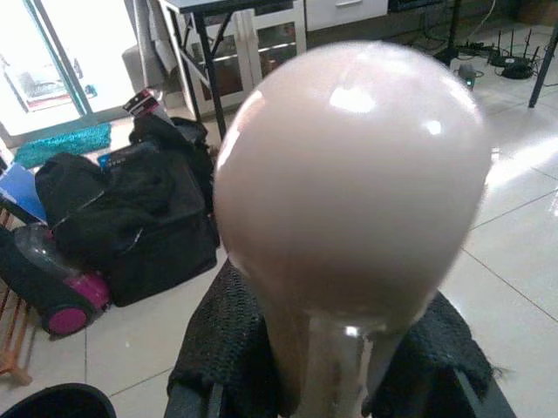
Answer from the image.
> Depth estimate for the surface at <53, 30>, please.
I'd say 166.1 cm.
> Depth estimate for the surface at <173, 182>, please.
I'd say 103.5 cm.
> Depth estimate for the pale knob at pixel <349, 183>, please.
I'd say 4.8 cm.
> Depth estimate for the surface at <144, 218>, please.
I'd say 87.8 cm.
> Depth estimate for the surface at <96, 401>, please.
I'd say 57.1 cm.
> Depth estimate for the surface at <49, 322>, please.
I'd say 88.5 cm.
